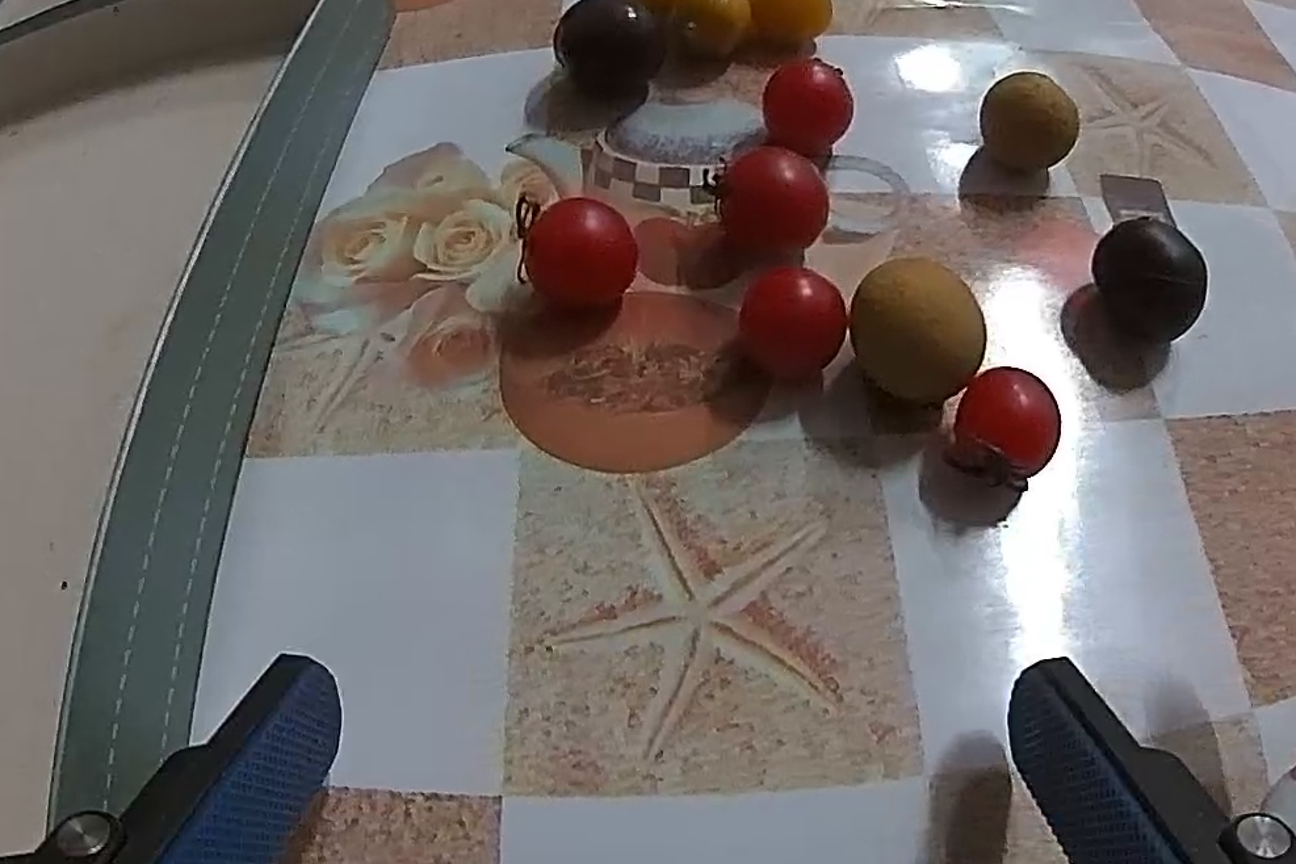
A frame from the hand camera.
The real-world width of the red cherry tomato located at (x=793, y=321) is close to 0.8 inches.
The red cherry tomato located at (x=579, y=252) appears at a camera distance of 5.9 inches.
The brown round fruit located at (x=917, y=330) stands 0.9 inches high.
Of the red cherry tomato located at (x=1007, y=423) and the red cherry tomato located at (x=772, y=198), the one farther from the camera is the red cherry tomato located at (x=772, y=198).
